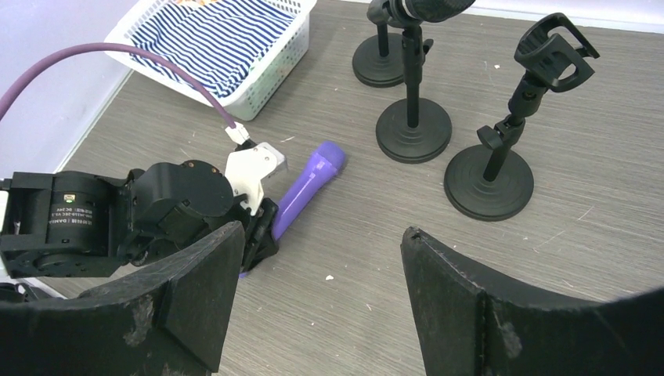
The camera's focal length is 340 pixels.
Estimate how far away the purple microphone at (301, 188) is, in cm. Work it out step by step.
Real size ≈ 13.8 cm
Endpoints: (275, 219), (339, 147)
Size in the image = √((339 − 275)² + (219 − 147)²) = 96 px
Distance from the camera = focal length × real size ÷ size in the image = 340 × 13.8 ÷ 96 = 48.9 cm
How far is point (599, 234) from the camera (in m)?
0.41
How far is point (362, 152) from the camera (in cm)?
52.5
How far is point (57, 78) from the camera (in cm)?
68.0
